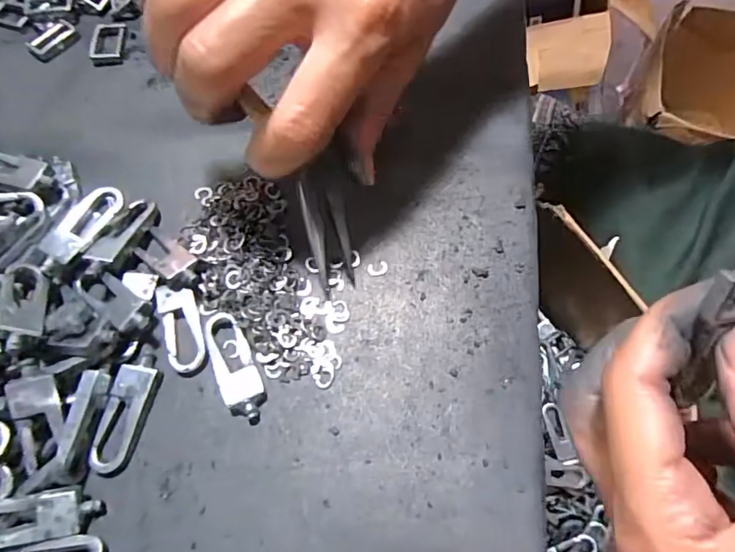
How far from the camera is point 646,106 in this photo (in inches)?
32.68

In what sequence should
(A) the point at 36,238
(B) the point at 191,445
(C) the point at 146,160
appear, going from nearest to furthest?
(B) the point at 191,445 → (A) the point at 36,238 → (C) the point at 146,160

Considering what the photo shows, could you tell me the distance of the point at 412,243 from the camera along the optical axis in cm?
21.5

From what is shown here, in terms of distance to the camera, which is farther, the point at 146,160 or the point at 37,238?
the point at 146,160

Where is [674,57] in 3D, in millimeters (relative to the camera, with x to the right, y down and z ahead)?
(654, -465, 1063)

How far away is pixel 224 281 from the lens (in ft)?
0.657

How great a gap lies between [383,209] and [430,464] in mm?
108

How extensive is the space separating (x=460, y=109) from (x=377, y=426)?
155 mm

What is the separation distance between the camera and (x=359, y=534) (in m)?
0.169

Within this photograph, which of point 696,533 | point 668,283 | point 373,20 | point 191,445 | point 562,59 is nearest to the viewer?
point 696,533

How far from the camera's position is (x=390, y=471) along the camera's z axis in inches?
6.96

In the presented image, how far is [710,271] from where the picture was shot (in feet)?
1.058

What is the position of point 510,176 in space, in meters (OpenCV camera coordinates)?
(0.065, -0.045, 0.227)

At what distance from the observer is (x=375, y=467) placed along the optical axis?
0.583 feet

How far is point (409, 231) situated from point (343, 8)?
0.094m

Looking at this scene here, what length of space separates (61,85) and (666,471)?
311 mm

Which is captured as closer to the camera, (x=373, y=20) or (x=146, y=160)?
(x=373, y=20)

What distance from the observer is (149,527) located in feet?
0.564

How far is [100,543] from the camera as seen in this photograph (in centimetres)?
16.8

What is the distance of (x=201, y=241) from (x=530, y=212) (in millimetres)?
143

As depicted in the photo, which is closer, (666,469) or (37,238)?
(666,469)

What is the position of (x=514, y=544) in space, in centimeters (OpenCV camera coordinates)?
(4.9, 8.9, 16.6)

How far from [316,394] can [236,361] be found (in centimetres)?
3.4
